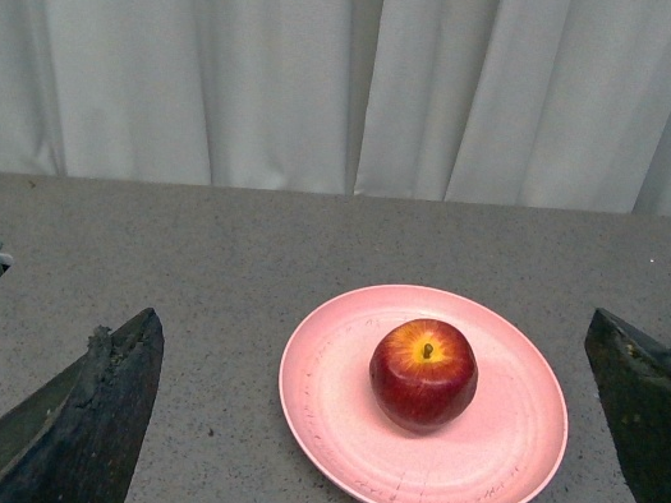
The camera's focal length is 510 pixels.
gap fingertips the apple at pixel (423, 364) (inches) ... 11.1
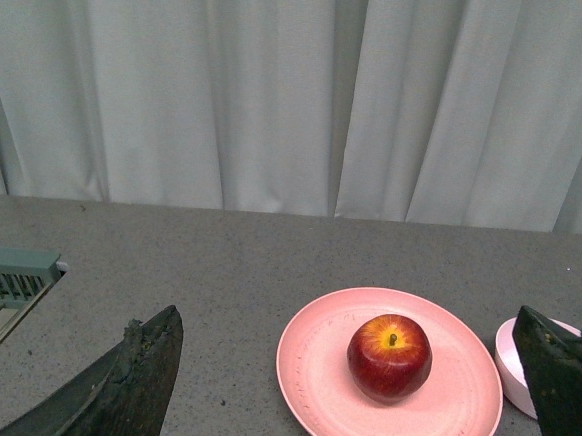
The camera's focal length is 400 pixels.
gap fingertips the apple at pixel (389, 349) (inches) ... 11.2
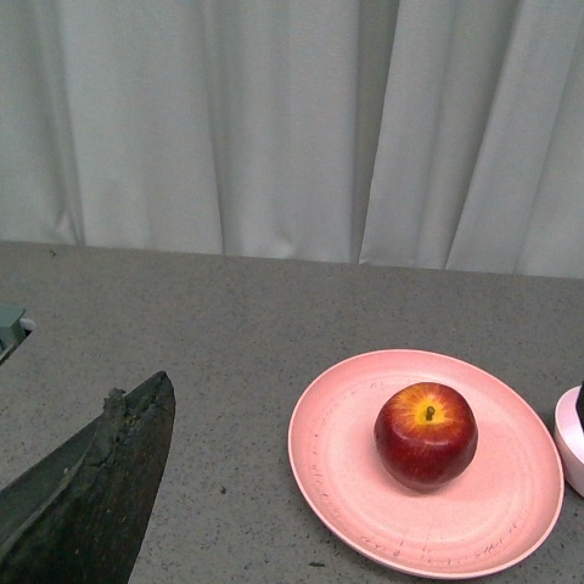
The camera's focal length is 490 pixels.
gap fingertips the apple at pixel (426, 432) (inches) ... 11.0
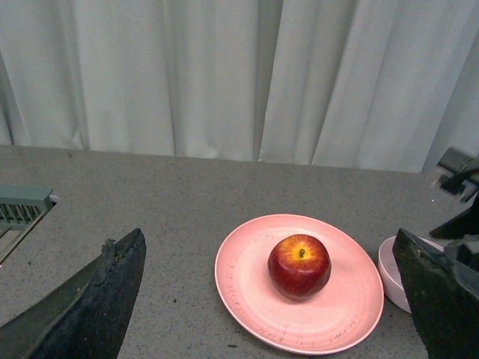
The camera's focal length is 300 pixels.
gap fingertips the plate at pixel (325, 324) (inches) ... 12.8
